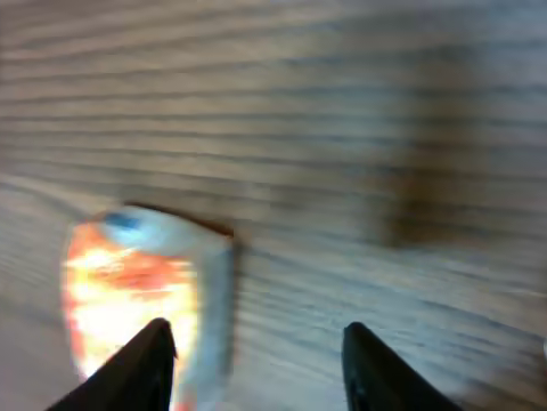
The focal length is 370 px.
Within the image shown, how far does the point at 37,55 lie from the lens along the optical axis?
5.33 inches

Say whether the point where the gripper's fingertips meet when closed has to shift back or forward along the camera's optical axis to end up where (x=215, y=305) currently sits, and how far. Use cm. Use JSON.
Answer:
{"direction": "forward", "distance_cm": 3.3}

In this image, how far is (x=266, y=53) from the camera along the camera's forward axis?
0.107 metres

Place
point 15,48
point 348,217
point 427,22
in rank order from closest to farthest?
point 427,22 < point 348,217 < point 15,48

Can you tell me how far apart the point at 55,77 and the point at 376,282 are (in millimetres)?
136

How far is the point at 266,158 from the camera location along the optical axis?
11.7 centimetres

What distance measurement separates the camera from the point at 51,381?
0.654ft

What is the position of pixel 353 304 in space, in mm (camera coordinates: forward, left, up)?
(122, -26, -32)

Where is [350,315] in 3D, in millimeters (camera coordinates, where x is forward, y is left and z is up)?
(124, -26, -37)

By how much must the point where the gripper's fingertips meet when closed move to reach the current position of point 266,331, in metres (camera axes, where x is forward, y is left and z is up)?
(0.043, 0.001, -0.013)

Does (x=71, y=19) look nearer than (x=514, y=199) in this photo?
No

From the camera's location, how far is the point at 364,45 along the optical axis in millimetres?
98

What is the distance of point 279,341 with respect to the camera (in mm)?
138

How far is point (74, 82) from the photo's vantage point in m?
0.133

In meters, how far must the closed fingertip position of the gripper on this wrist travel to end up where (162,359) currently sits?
0.029

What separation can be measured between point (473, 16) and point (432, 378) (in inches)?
4.20

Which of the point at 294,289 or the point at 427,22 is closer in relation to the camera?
the point at 427,22

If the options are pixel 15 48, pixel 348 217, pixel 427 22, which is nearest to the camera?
pixel 427 22

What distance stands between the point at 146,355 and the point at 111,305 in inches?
2.39

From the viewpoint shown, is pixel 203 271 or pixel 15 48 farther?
pixel 15 48

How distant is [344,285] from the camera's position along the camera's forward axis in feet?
0.399

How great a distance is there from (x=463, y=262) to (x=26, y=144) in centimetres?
16.9

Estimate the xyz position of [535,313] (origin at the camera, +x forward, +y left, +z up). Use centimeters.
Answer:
(10.4, -7.3, -3.0)

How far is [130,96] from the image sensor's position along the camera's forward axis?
0.127 metres

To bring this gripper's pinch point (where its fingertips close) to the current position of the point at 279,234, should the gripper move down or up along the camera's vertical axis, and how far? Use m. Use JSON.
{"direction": "up", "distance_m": 0.025}

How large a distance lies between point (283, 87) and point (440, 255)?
67mm

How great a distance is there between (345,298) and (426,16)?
0.085 m
